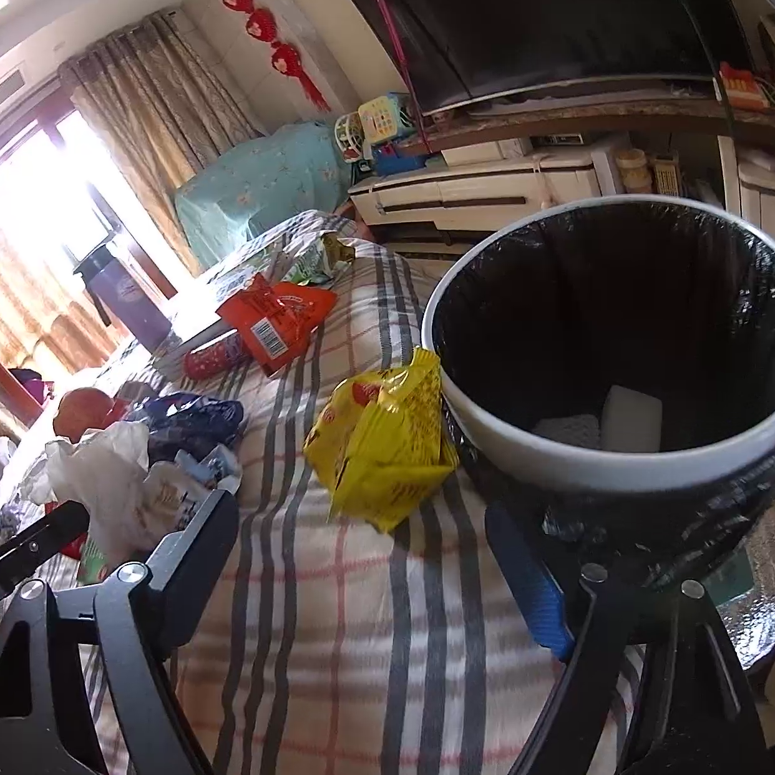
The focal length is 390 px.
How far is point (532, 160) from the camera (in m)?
0.866
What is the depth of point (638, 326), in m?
0.219
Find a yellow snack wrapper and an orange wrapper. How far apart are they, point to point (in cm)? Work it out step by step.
Yellow snack wrapper: pixel (383, 438), depth: about 11.7 cm
Orange wrapper: pixel (277, 320), depth: about 27.0 cm
Offset in the image plane: about 9.4 cm
Depth offset = 27.0 - 11.7 = 15.3 cm
Straight-line distance = sqrt(offset in the image plane^2 + depth offset^2) = sqrt(9.4^2 + 15.3^2) = 18.0 cm
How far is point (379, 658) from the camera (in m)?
0.110
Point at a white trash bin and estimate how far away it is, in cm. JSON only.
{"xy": [626, 463], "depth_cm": 8.5}
